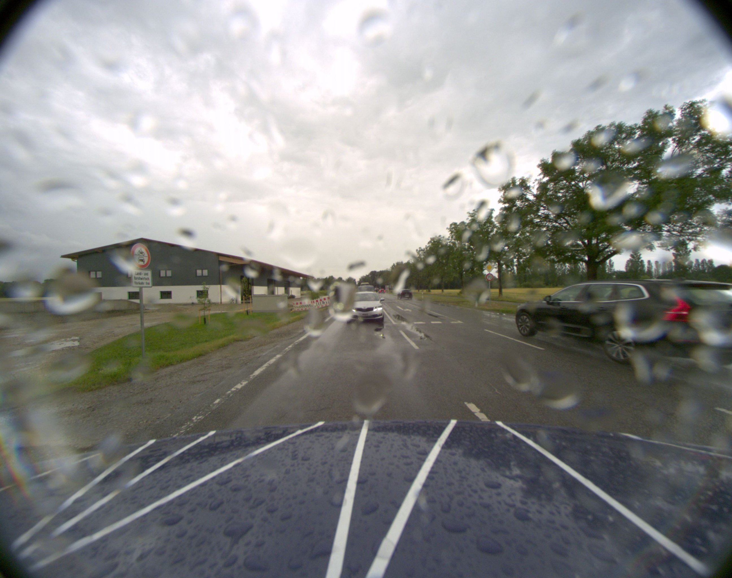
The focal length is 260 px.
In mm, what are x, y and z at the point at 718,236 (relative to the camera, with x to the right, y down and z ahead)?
(18887, -2991, 13820)

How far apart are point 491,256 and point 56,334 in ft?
121

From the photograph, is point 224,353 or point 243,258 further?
point 243,258

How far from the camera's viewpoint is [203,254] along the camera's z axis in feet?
135

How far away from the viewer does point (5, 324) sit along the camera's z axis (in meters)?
19.4

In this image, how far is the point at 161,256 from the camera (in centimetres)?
4105

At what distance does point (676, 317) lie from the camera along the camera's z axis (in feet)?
13.4

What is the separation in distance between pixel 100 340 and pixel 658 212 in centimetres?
2736

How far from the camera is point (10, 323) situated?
19.5 meters

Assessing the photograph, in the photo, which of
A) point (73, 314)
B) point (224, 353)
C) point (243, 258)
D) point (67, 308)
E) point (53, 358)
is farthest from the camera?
point (243, 258)

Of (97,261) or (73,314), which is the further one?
(97,261)

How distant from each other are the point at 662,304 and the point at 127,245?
5701 cm

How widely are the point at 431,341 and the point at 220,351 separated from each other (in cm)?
647

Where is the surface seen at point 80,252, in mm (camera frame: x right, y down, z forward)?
(-44433, -6080, 39755)

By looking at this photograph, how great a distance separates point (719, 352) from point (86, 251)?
6121 centimetres

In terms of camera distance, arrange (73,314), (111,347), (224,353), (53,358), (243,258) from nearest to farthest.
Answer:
(224,353), (53,358), (111,347), (73,314), (243,258)

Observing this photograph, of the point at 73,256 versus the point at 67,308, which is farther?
the point at 73,256

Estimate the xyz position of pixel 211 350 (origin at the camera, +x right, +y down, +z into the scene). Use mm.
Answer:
(-4836, 1808, 7952)

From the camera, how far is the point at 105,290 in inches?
1612

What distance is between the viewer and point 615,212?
51.9 feet

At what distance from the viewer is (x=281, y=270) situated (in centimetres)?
6922

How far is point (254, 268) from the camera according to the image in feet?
179

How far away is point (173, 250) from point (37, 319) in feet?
70.2
